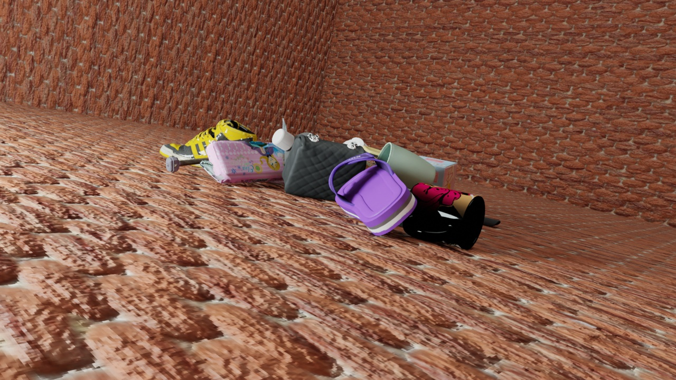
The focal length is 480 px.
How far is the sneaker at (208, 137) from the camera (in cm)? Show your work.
Edges: (164, 157), (247, 127)
Actual size across the view: about 20.9 cm
Size in the image = sqrt((247 - 164)^2 + (157 - 127)^2) = 88 px
Depth = focal length * actual size / size in the image = 480 * 20.9 / 88 = 114.0 cm
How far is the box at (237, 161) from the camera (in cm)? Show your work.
Edges: (201, 162), (284, 162)
Actual size across the view: about 17.4 cm
Size in the image = 284 - 201 = 83 px
Depth = focal length * actual size / size in the image = 480 * 17.4 / 83 = 100.6 cm
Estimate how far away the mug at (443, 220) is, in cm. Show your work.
Edges: (404, 220), (479, 236)
Actual size across the view: about 11.5 cm
Size in the image = sqrt((479 - 404)^2 + (236 - 220)^2) = 77 px
Depth = focal length * actual size / size in the image = 480 * 11.5 / 77 = 71.7 cm
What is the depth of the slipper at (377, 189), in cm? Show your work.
Edges: (343, 160), (397, 226)
Actual size across the view: about 13.7 cm
Size in the image = sqrt((397 - 343)^2 + (226 - 160)^2) = 85 px
Depth = focal length * actual size / size in the image = 480 * 13.7 / 85 = 77.4 cm
